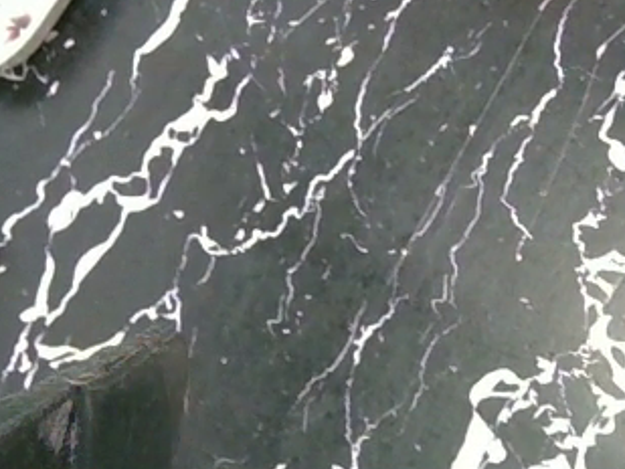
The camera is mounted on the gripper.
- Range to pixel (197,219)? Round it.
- 40 cm.
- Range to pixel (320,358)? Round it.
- 36 cm.
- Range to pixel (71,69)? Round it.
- 45 cm.
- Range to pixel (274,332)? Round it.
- 38 cm.
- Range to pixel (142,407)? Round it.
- 14 cm.
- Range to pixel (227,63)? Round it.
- 42 cm.
